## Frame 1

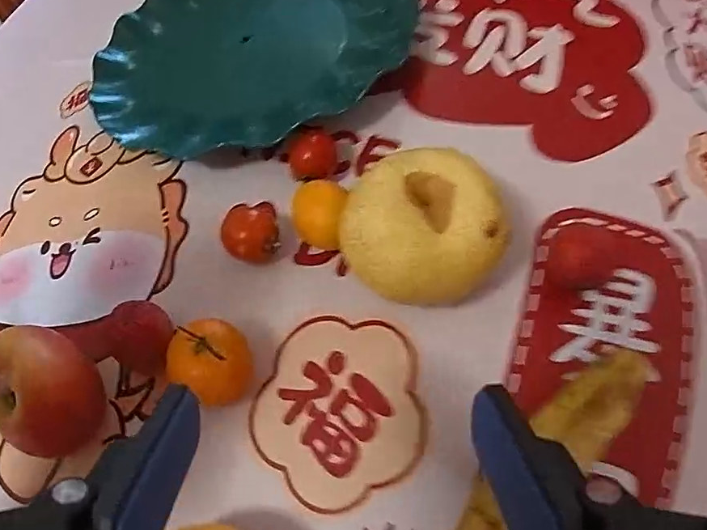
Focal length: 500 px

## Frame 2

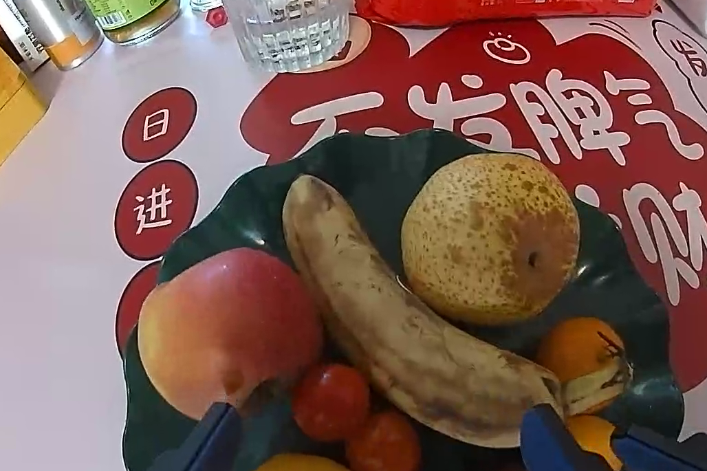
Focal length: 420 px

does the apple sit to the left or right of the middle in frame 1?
left
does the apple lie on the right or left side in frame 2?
left
